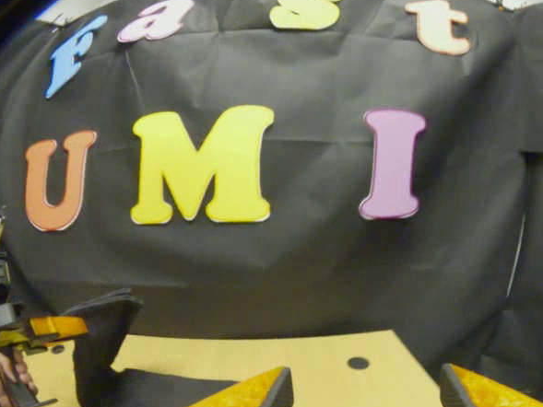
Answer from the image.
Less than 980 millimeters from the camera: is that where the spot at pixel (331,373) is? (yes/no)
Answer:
Yes
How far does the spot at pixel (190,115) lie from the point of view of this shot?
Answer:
Approx. 690 millimeters
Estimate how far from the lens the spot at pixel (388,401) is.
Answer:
Approx. 414 millimeters
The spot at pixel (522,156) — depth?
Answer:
Approx. 634 millimeters
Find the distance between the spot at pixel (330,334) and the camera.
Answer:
Approx. 746 millimeters
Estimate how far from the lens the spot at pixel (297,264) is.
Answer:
Approx. 700 millimeters
